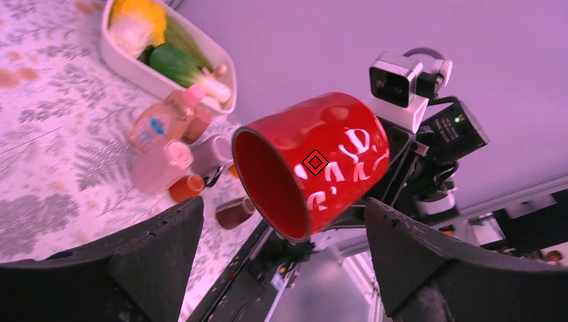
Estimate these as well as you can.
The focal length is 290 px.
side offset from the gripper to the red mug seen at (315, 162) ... right: 19 millimeters
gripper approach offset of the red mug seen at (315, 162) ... 24 millimeters
